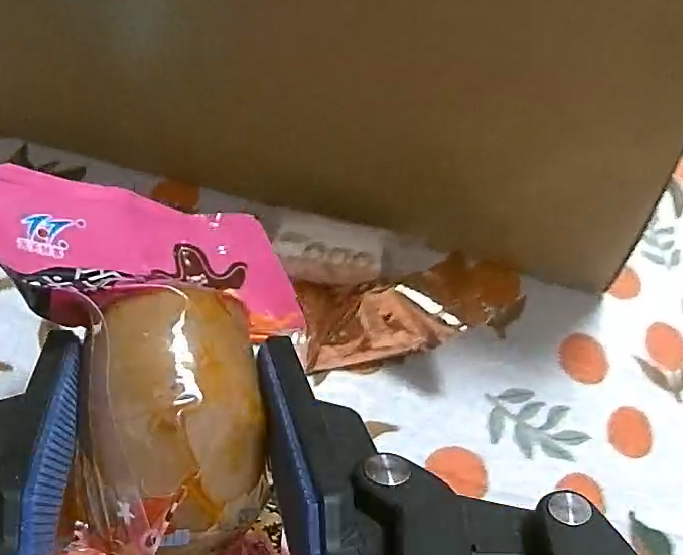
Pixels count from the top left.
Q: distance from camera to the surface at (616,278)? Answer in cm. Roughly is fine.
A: Maybe 24 centimeters.
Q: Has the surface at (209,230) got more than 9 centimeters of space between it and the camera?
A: yes
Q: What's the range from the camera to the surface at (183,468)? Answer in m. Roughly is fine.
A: The camera is 0.10 meters from the surface at (183,468).
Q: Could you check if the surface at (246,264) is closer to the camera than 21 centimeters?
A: yes
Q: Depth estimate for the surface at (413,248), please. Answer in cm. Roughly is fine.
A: That's 23 centimeters.
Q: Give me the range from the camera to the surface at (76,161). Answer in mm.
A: Its depth is about 245 millimeters.
